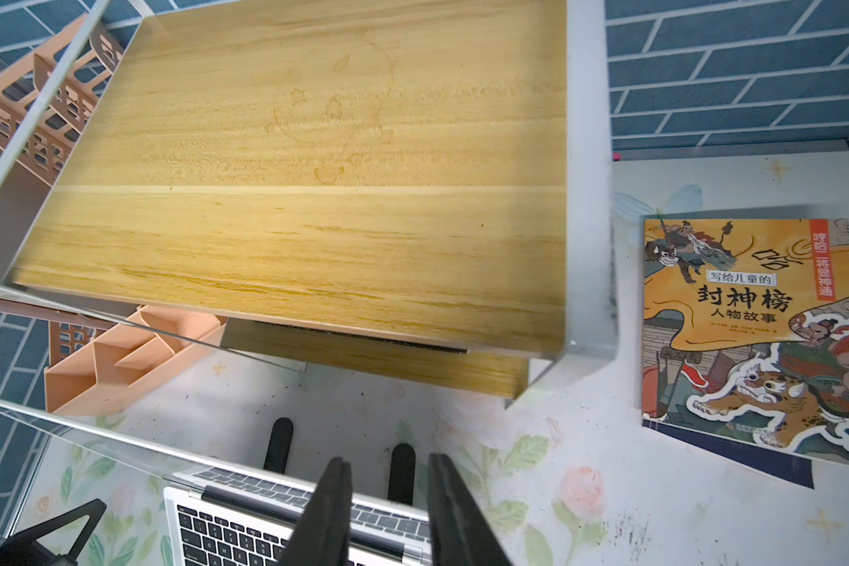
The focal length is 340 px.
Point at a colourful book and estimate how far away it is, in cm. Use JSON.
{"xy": [749, 284], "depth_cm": 37.7}
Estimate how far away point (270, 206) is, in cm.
15.9
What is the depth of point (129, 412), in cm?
54.5
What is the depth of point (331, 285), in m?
0.138
